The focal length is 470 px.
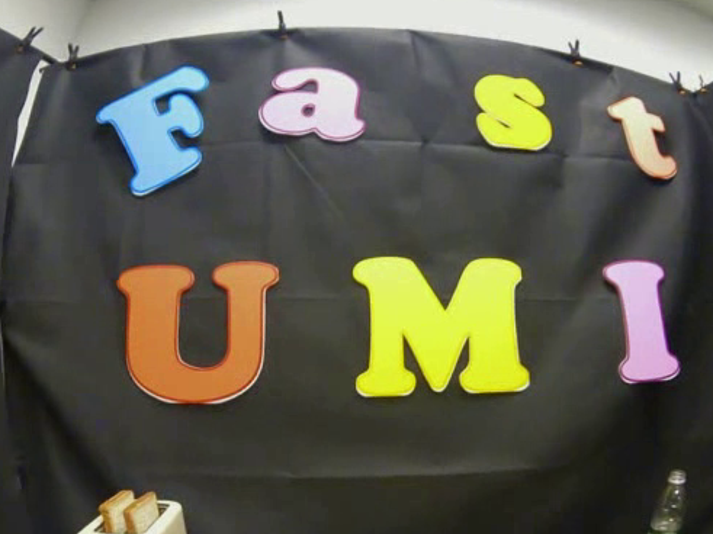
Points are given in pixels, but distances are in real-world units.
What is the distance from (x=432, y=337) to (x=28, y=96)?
1176 millimetres

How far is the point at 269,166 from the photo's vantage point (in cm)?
93.7

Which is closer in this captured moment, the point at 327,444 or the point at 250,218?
the point at 327,444

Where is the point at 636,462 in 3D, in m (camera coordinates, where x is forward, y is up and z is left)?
(0.809, -0.439, -0.646)

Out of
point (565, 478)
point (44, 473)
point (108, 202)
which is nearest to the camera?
point (44, 473)

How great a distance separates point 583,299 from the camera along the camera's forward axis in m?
0.901

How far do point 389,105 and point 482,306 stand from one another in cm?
54.6

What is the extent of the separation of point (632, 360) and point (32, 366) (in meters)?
1.239

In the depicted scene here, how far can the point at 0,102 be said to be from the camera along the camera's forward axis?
777 millimetres

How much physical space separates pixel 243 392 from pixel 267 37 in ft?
3.175

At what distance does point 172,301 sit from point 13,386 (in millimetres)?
391

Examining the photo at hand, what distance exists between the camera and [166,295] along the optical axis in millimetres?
830

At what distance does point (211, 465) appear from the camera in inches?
29.08

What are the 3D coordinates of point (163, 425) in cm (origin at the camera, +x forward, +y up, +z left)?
(74.8, -32.2, 35.6)

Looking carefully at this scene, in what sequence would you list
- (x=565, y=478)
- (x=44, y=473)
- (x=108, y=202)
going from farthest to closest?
1. (x=108, y=202)
2. (x=565, y=478)
3. (x=44, y=473)

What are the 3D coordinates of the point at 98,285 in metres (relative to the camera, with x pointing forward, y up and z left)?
(0.815, -0.019, 0.505)

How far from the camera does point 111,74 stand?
96.7 centimetres

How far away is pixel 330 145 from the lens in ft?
3.160

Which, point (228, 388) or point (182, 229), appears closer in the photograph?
point (228, 388)

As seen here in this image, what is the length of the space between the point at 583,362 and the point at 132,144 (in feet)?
3.563

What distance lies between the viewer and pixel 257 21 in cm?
106.5

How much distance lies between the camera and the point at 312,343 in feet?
2.745

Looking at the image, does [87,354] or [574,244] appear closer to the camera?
[87,354]
